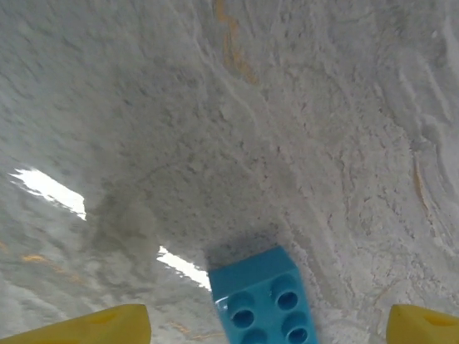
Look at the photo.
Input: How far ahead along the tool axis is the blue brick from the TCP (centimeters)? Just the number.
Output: 1.8
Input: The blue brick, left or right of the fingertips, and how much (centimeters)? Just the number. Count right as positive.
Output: -0.2
